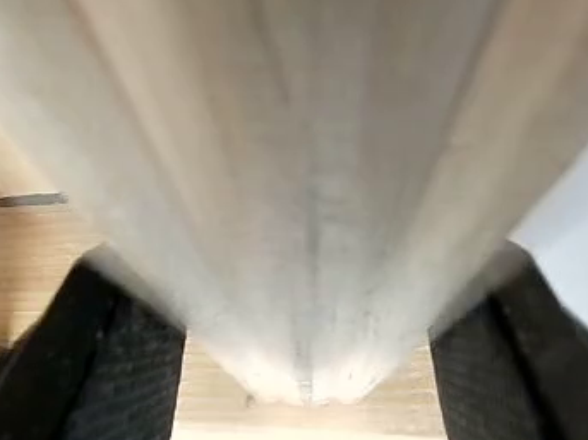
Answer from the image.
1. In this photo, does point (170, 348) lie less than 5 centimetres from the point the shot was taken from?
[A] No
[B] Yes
[A] No
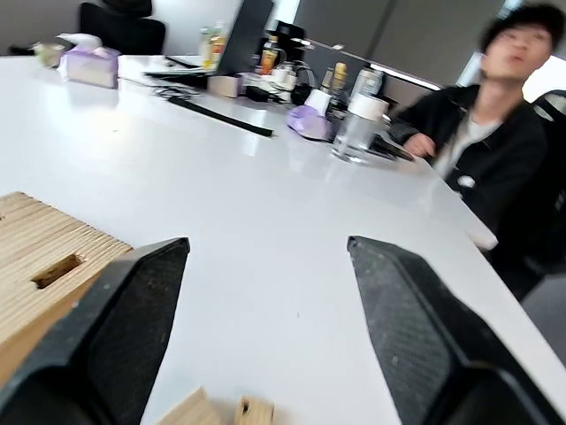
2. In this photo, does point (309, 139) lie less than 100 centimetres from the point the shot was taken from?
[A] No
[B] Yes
[B] Yes
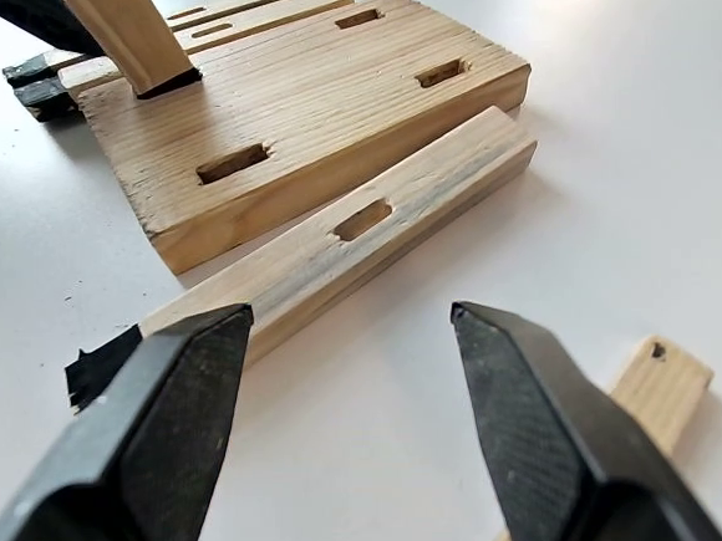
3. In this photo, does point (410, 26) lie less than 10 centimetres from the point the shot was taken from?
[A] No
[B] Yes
[A] No
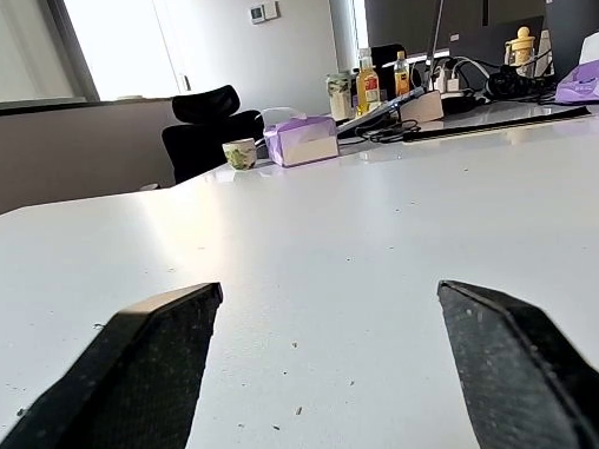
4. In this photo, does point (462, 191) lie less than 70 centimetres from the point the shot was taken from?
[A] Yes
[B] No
[A] Yes
